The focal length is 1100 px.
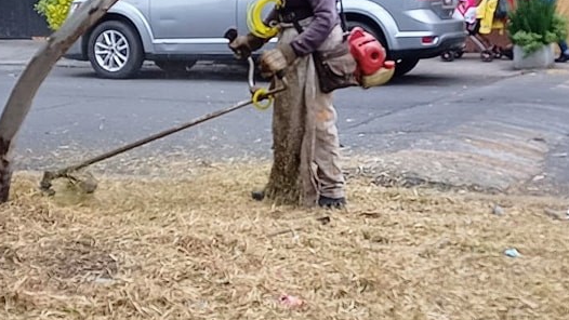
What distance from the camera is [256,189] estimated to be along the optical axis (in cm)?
648

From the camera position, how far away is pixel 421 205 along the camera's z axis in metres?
6.21

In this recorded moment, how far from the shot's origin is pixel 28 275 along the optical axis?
4.68 meters

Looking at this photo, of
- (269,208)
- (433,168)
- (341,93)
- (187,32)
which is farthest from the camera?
(187,32)

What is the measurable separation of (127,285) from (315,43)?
6.03ft

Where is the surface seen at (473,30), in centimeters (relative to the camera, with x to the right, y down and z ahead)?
(262, -180, 1551)

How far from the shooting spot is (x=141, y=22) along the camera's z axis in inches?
556

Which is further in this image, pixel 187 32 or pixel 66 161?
pixel 187 32

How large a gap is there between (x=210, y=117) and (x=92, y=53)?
8.88 meters

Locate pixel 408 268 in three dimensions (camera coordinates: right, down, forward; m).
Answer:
(0.54, 0.48, 4.91)

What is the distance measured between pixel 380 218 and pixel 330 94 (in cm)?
75

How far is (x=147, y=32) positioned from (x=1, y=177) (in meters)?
8.52

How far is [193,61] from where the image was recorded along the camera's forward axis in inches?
561

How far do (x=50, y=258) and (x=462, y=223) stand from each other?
6.99 feet

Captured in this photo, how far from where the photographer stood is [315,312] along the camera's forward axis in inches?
171

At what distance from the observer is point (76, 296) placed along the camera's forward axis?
444 centimetres

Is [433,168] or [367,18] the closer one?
[433,168]

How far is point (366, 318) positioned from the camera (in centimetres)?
432

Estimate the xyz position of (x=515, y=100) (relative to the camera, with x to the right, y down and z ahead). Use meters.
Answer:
(2.29, -0.60, 11.13)

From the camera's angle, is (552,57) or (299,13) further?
(552,57)

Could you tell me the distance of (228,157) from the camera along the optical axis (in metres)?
8.01

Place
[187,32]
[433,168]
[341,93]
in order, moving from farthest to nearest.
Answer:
[187,32]
[341,93]
[433,168]

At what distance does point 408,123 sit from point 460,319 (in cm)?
540
